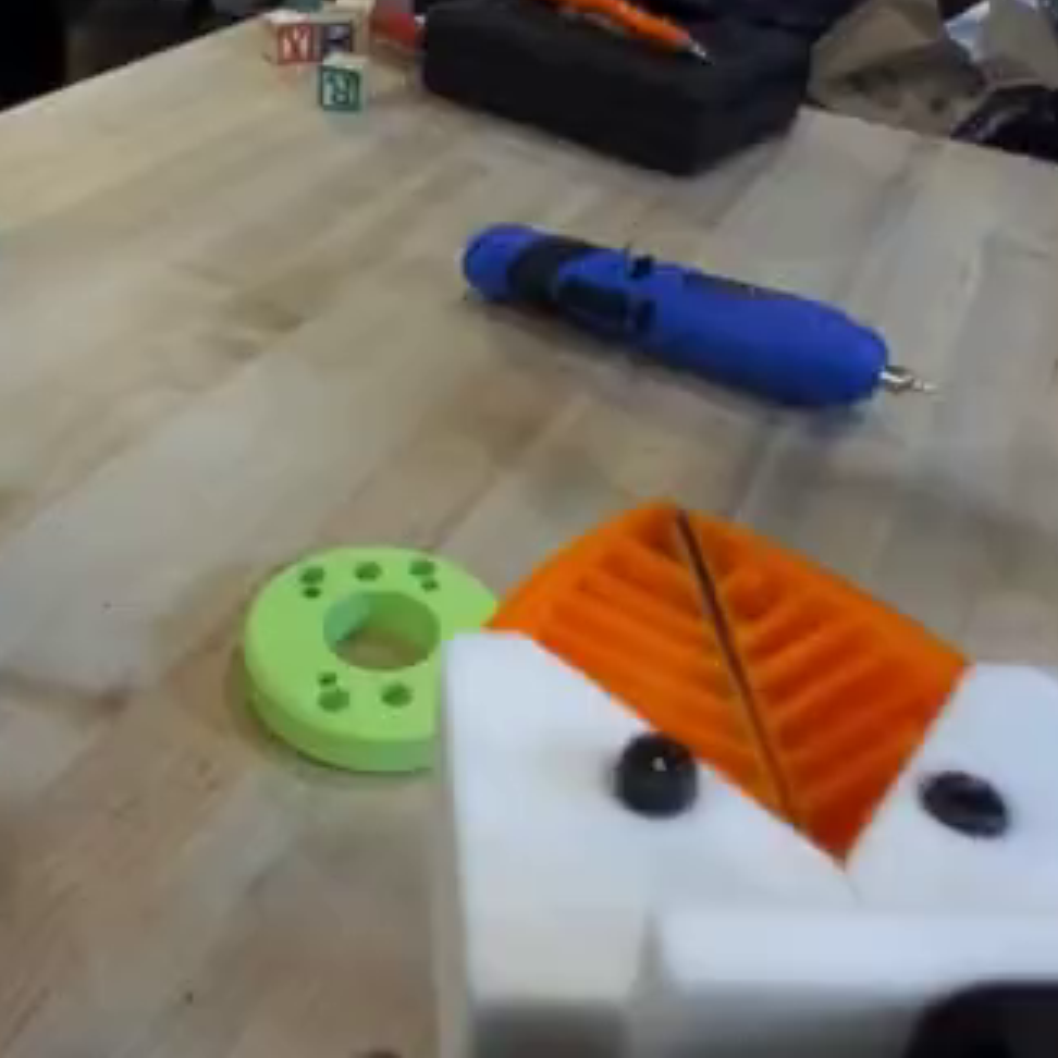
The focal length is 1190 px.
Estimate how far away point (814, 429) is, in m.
0.54
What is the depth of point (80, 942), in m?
0.31
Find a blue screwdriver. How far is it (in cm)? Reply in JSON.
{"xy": [769, 341], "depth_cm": 53.0}
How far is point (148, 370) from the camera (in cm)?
53.8
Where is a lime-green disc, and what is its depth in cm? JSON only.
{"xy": [360, 612], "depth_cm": 40.2}
